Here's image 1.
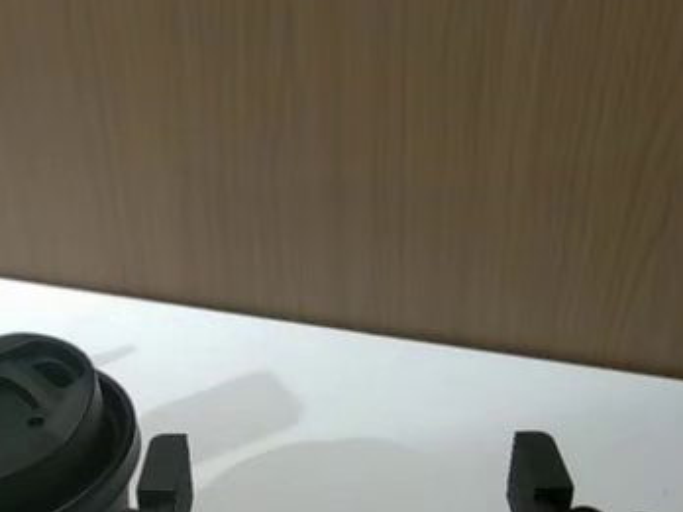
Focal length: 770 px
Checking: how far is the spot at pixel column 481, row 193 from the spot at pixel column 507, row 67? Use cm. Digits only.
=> 6.5
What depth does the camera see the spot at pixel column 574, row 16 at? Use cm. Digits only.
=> 35.8
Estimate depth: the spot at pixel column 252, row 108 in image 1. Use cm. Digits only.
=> 42.1
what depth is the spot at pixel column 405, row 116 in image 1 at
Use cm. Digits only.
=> 40.0
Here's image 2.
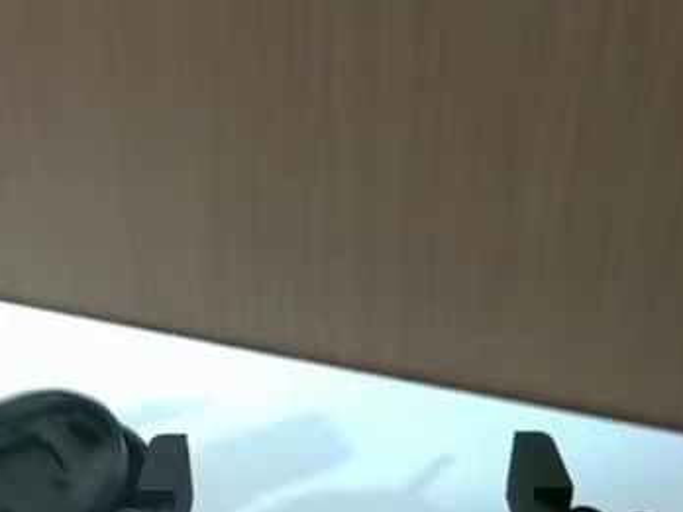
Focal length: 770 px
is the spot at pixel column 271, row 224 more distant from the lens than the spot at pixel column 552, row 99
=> Yes
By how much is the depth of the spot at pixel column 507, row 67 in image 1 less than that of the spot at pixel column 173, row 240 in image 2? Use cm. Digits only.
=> 9.7
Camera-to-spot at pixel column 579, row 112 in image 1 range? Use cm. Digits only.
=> 37.6
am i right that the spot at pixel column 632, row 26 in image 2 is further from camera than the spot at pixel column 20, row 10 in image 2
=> No
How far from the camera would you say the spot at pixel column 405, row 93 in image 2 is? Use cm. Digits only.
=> 38.9
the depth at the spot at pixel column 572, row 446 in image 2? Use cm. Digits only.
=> 40.6
